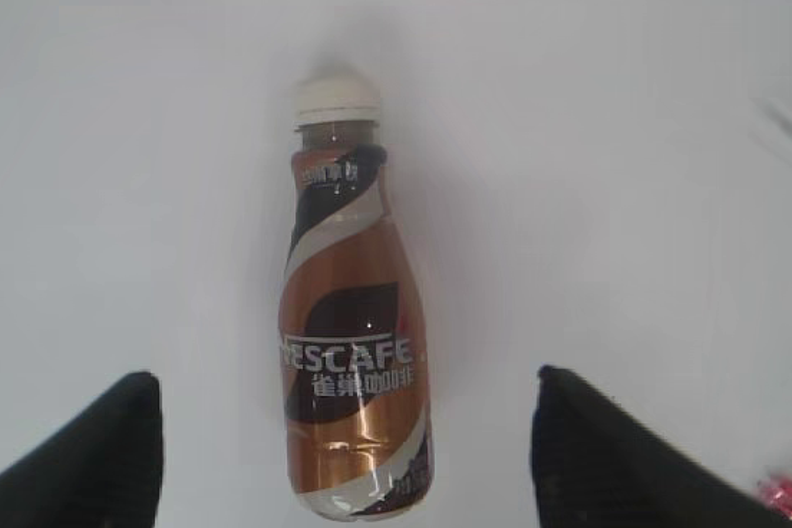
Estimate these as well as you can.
Q1. Is the white cap @ (x=339, y=101) at a distance of less than 24 cm from the tips of the gripper fingers?
A1. yes

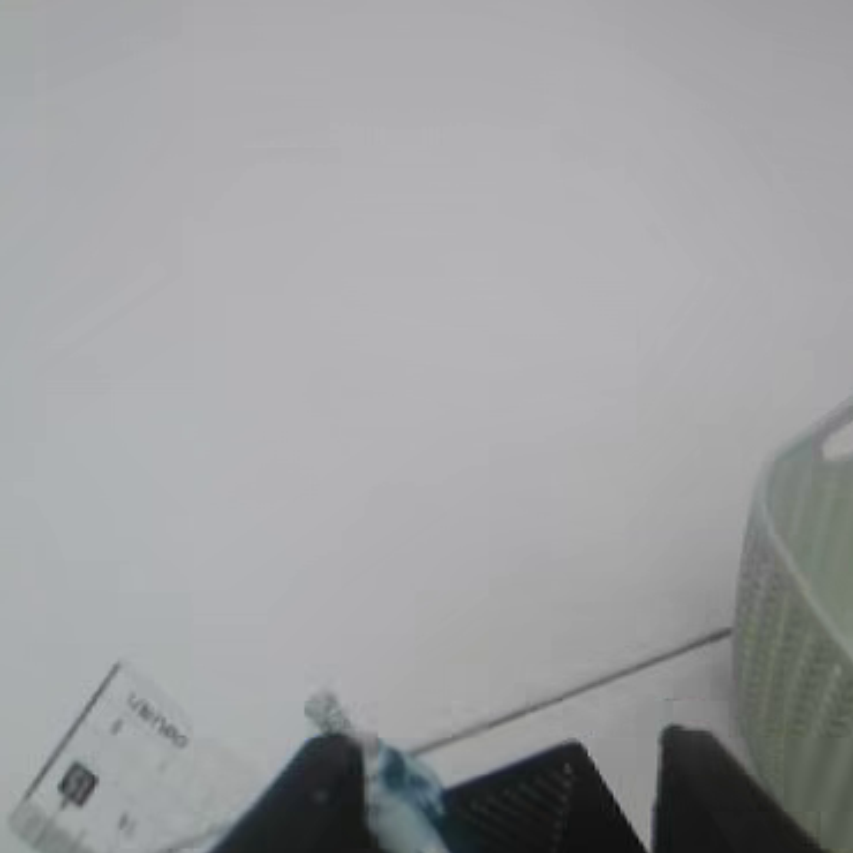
Q2. Is the ruler @ (x=121, y=782) at a distance of less than 10 cm from the tips of the gripper fingers?
A2. yes

